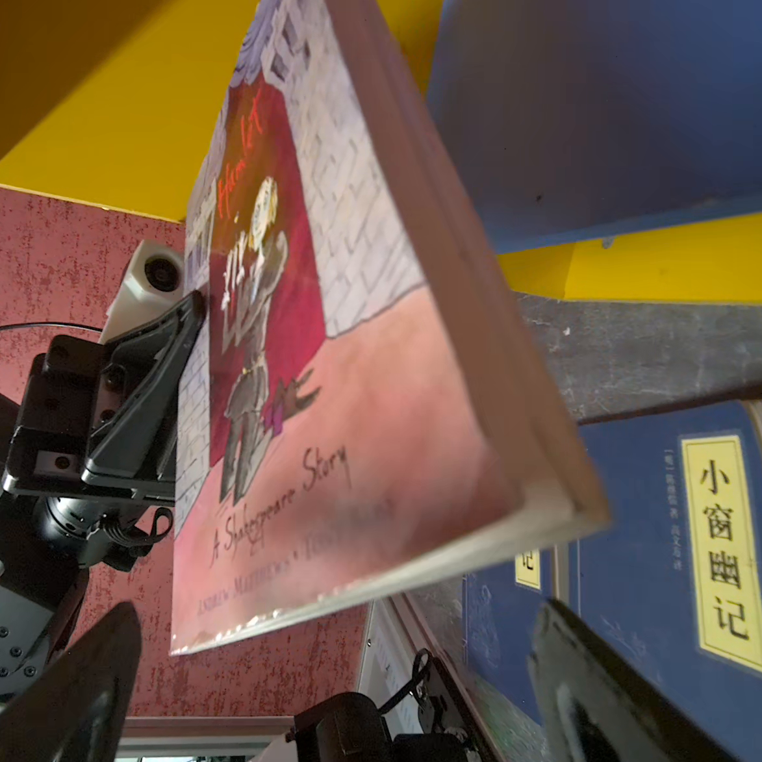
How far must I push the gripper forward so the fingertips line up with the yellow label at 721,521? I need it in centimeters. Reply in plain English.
The fingertips would draw even with the yellow label at 721,521 after a forward move of 9.0 cm.
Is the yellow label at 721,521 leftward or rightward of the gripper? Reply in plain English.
In this image, the yellow label at 721,521 sits on the gripper's right.
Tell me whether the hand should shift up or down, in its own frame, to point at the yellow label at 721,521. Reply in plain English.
For pointing at the yellow label at 721,521, the required vertical shift in the gripper's own frame is down.
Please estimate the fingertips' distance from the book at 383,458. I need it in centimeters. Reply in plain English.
The separation between the fingertips and the book at 383,458 measures 4.7 cm.
